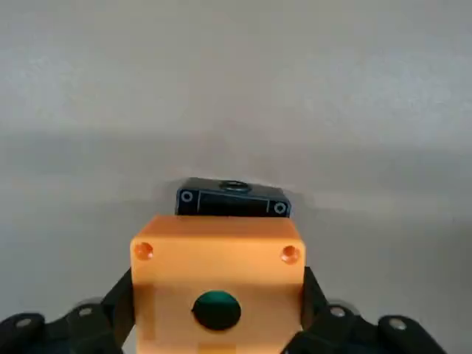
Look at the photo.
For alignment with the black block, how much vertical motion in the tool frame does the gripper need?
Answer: Up 0.037 m
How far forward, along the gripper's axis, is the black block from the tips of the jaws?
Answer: 0.022 m
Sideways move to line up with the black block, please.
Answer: Right 0.005 m
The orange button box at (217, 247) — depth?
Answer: 0.123 m
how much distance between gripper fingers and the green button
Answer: 0.029 m
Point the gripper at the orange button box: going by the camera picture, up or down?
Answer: Up
